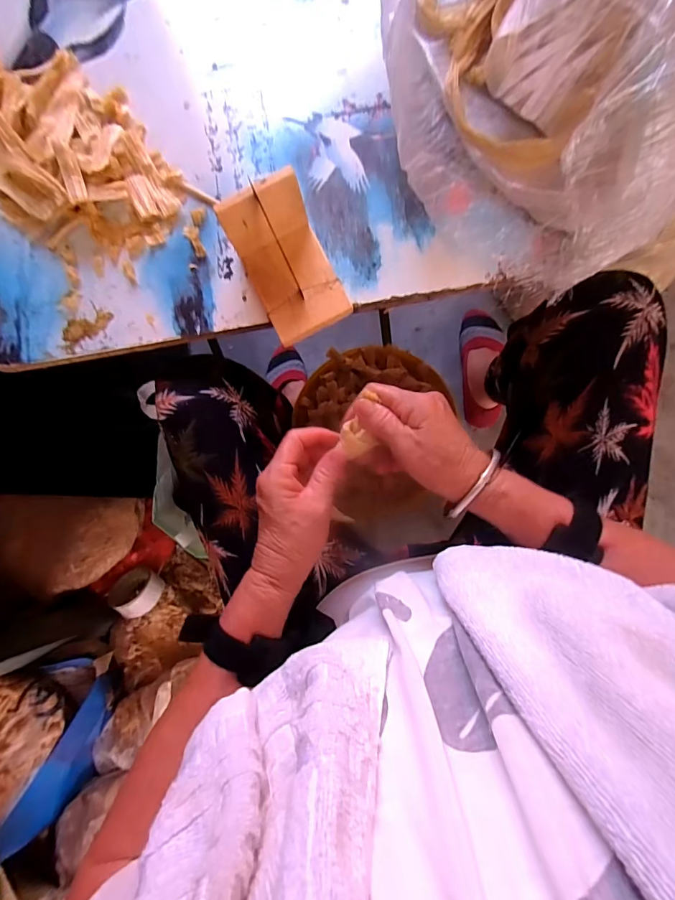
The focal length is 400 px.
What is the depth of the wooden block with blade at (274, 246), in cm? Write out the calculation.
Edges: (248, 185), (320, 330)
Real span ~ 14.3 cm
Apparent span = sqrt((320 - 248)**2 + (330 - 185)**2) = 162 px
Depth = focal length * real span / apparent span = 400 * 14.3 / 162 = 35.3 cm
